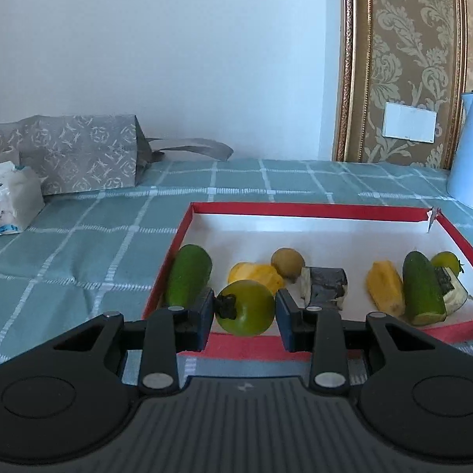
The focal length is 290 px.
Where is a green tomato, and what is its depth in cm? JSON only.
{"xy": [255, 305], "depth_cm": 14.1}
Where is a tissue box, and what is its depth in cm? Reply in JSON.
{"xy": [2, 204], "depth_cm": 29.3}
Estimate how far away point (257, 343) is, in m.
0.176
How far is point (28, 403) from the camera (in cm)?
4.2
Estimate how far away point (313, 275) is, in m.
0.222
